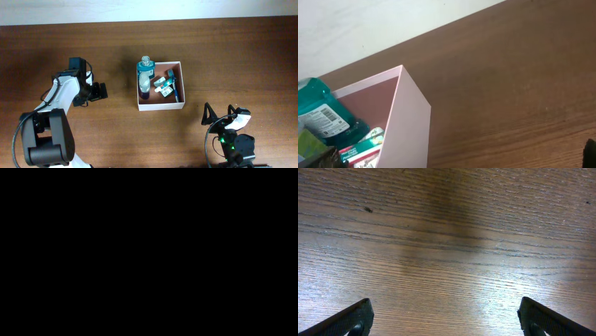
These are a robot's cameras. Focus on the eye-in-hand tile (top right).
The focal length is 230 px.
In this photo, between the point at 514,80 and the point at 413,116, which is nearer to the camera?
the point at 413,116

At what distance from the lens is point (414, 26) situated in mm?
622

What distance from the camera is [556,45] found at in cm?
36.8

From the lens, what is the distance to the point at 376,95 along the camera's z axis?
0.367 metres

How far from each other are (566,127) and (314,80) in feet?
1.088

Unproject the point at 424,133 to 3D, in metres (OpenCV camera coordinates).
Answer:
(-0.031, 0.069, 0.330)

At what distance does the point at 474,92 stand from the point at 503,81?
49 millimetres

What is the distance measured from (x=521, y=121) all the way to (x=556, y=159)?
2.54 inches

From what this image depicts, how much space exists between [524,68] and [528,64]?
0.011m

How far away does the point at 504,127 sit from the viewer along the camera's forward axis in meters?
0.296

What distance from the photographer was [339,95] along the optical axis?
1.215 ft

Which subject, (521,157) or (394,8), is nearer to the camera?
(521,157)

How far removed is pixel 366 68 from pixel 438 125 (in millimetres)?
358

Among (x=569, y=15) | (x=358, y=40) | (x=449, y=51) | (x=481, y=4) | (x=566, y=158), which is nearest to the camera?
(x=566, y=158)

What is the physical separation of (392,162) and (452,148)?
0.096m

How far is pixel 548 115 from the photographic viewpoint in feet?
0.920

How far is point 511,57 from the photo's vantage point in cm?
39.5

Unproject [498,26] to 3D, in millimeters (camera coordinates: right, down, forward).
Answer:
(111, -123, 491)

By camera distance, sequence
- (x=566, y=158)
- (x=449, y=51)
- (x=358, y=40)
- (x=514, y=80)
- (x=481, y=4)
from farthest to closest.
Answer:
(x=358, y=40)
(x=481, y=4)
(x=449, y=51)
(x=514, y=80)
(x=566, y=158)

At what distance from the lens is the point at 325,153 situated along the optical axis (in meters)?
0.085

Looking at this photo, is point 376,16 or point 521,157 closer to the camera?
point 521,157

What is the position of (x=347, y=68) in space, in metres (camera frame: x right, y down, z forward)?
(-0.290, -0.044, 0.678)

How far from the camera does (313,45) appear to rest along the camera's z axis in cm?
66.5
